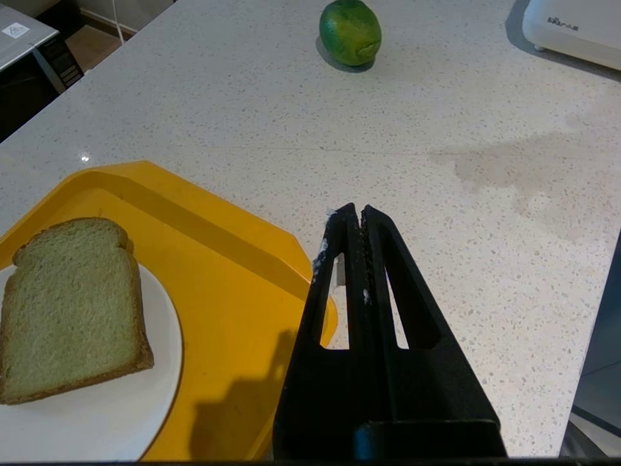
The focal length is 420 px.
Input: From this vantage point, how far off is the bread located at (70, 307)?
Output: Somewhere near 32.8 centimetres.
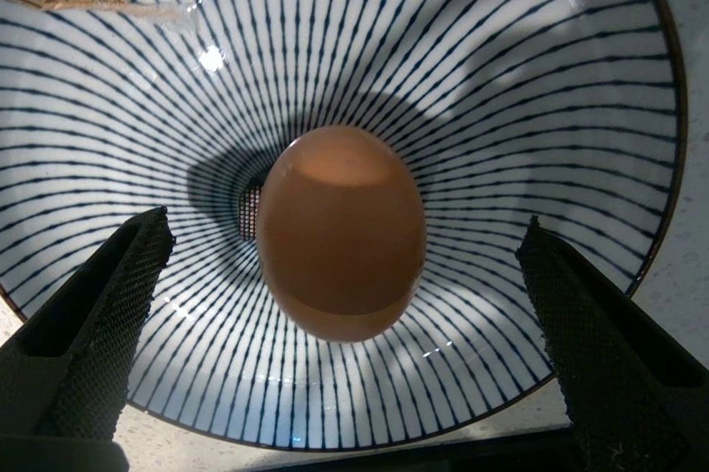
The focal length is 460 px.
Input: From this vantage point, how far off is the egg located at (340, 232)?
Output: Somewhere near 10.3 centimetres.
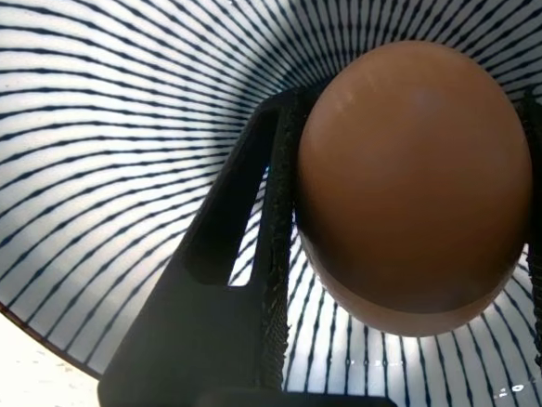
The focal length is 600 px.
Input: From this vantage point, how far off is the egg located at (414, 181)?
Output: Somewhere near 9.8 centimetres.
